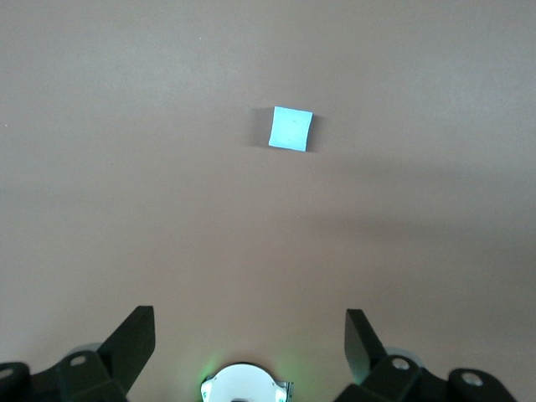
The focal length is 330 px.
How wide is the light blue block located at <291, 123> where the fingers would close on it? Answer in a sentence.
The light blue block located at <291, 123> is approximately 5.7cm in width.
